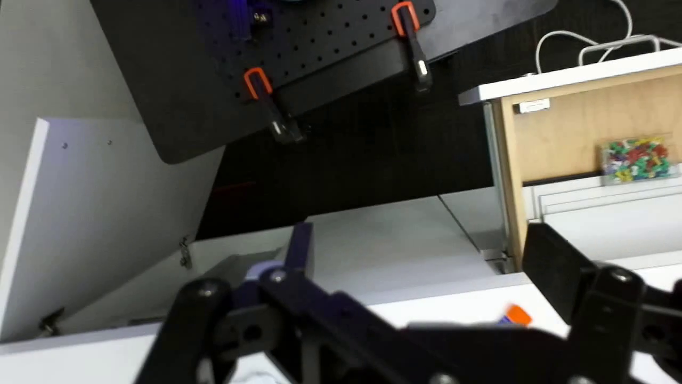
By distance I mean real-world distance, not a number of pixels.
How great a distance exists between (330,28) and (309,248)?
47.6 centimetres

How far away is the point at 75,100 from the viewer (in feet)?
3.498

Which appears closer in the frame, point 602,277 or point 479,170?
point 602,277

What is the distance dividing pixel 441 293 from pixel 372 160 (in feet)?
3.080

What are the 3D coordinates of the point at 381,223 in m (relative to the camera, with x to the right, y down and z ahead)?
(0.104, 0.081, 1.058)

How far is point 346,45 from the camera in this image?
1.772 feet

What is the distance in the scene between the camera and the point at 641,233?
595 millimetres

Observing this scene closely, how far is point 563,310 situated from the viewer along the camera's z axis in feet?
0.432

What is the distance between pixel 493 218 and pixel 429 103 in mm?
583

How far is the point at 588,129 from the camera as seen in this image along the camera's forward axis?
0.600m

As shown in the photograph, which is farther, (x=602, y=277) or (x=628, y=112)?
(x=628, y=112)

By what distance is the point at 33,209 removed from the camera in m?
0.636

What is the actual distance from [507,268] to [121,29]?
2.300 ft

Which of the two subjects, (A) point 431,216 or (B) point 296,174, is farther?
(B) point 296,174

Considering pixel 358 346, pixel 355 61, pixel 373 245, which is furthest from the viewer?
pixel 373 245

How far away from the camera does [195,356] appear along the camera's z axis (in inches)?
3.30

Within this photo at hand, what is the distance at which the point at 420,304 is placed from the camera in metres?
0.495

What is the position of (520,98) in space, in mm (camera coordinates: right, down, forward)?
(237, -126, 521)

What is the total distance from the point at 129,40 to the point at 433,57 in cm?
44.6

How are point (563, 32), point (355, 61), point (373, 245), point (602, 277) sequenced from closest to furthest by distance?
point (602, 277), point (355, 61), point (373, 245), point (563, 32)

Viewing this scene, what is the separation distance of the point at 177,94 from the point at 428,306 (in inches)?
18.63

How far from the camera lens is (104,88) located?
1210 millimetres

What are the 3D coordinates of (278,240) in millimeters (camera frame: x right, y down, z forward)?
(-222, 160, 1348)
